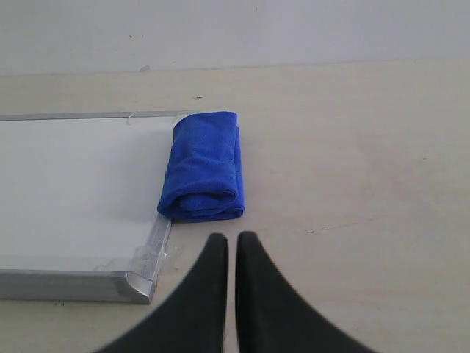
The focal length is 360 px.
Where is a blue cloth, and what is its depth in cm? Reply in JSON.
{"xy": [203, 187], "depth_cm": 34.3}
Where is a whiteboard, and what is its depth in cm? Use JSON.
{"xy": [82, 176], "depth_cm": 43.2}
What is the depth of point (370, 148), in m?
0.441
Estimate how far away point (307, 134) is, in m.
0.476
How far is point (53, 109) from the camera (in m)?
0.580
